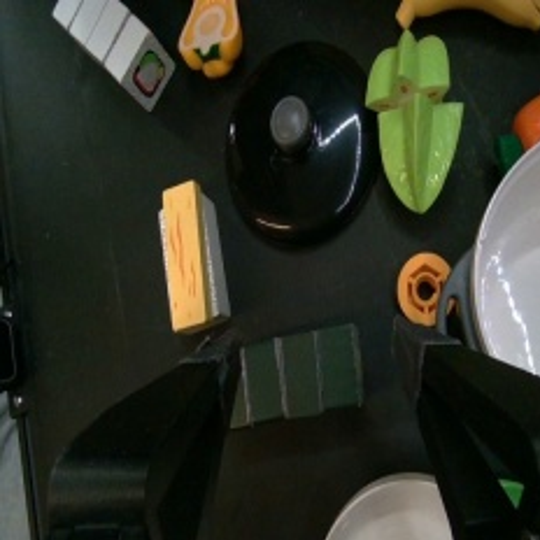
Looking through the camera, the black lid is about 24.8 cm away.
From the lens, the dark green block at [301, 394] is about 21.7 cm away.
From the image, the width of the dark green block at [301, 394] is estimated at 2.0 cm.
